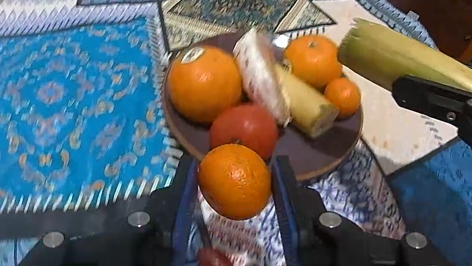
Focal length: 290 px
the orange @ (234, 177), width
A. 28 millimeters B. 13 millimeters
A
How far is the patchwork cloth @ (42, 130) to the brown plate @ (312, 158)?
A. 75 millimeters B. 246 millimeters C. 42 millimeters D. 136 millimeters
B
